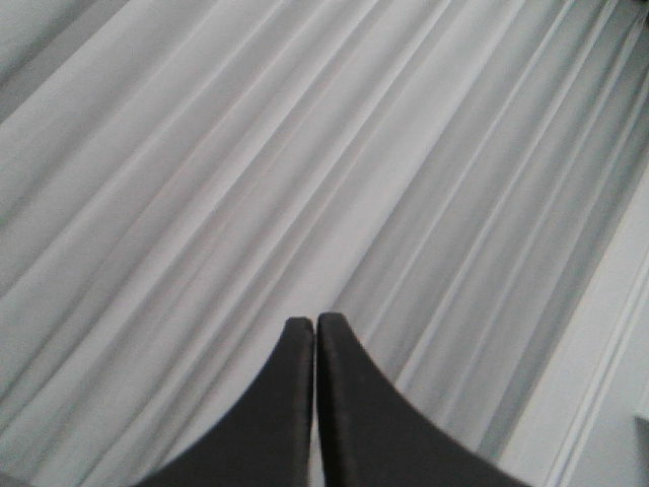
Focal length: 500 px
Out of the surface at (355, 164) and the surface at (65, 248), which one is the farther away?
the surface at (355, 164)
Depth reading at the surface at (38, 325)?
72.3 centimeters
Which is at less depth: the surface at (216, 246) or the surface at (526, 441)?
the surface at (216, 246)
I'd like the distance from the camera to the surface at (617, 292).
152.8 centimeters
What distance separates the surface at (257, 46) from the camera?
91.6 centimeters
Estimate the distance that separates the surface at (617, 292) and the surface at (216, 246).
128.1 centimeters
